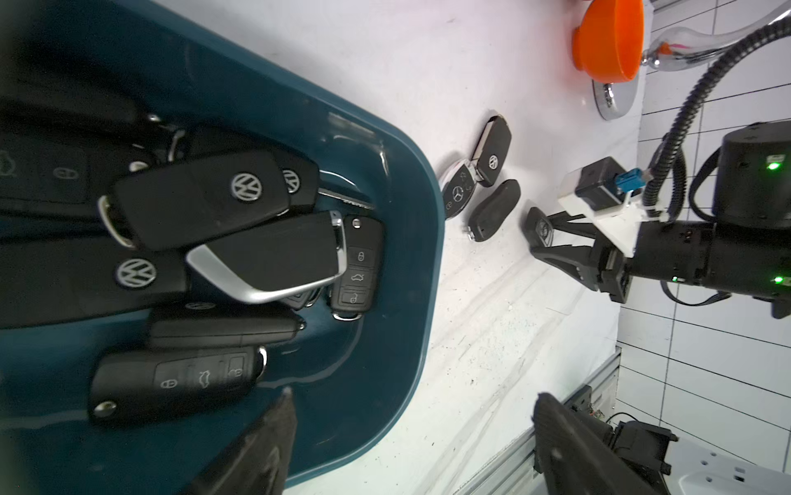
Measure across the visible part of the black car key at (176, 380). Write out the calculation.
Real size ~ 3.2 cm
Opposite edges: (174, 350), (180, 415)
Size in the image = sqrt((180 - 174)**2 + (415 - 350)**2) = 65 px
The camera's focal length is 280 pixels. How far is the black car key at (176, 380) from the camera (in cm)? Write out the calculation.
Depth = focal length * real size / size in the image = 280 * 3.2 / 65 = 13.8 cm
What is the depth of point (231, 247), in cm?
13.5
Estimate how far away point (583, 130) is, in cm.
42.3
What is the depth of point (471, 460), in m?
0.324
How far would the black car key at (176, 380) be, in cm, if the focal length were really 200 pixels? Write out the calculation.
Depth = focal length * real size / size in the image = 200 * 3.2 / 65 = 9.8 cm
